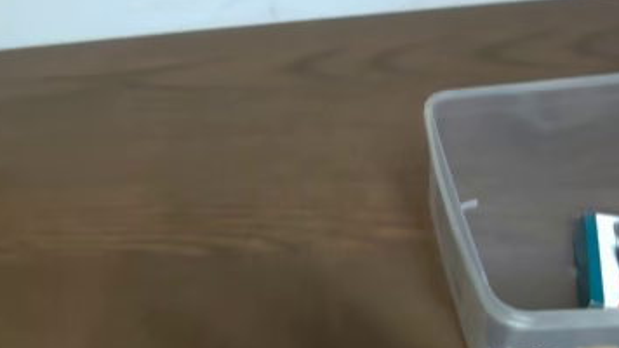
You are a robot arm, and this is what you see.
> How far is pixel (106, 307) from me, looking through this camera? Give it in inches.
16.3
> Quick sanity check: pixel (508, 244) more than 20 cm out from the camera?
Yes
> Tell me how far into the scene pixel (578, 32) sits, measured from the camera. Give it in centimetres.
62.9
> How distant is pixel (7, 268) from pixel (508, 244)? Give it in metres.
0.399
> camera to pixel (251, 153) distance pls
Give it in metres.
0.527
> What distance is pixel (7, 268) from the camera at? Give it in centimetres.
44.4
